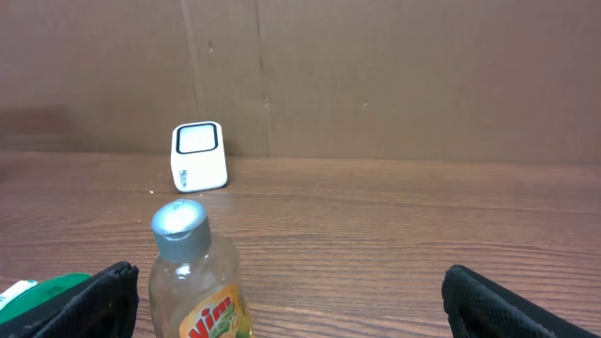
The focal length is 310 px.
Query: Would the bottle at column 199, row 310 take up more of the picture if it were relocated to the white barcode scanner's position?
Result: No.
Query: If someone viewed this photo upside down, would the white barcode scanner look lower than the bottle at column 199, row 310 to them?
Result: Yes.
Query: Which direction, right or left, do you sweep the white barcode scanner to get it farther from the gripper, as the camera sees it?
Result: Left.
